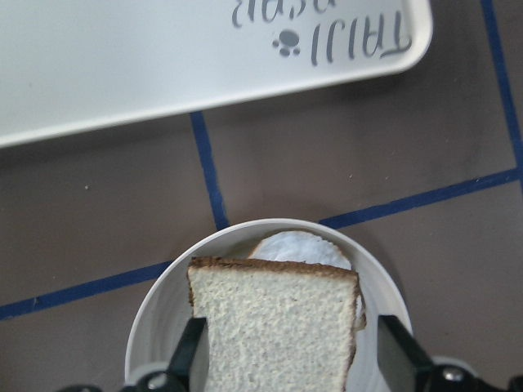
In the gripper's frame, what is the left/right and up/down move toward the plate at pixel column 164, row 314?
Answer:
8.0 cm left, 3.4 cm down.
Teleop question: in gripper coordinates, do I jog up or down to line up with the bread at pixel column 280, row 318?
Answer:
Down.
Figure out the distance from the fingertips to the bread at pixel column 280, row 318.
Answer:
8.4 cm.
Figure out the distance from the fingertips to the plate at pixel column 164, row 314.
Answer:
13.0 cm.
